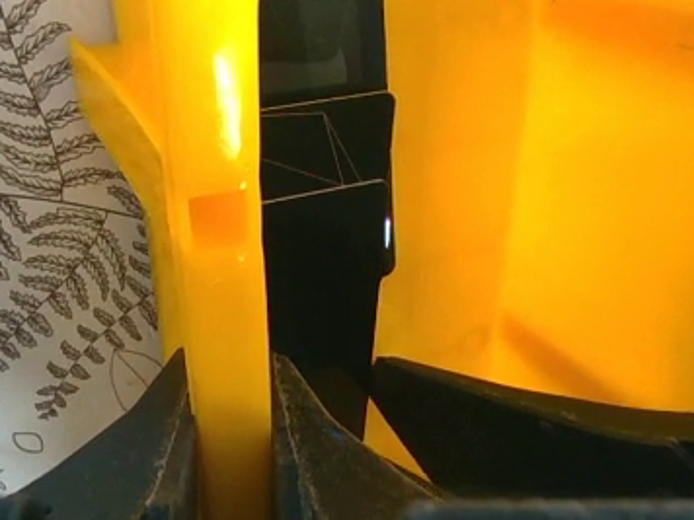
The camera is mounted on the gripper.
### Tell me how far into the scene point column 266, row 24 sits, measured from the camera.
148 millimetres.

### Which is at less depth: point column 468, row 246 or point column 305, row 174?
That would be point column 305, row 174.

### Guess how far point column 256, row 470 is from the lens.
Point column 256, row 470 sits about 105 millimetres away.

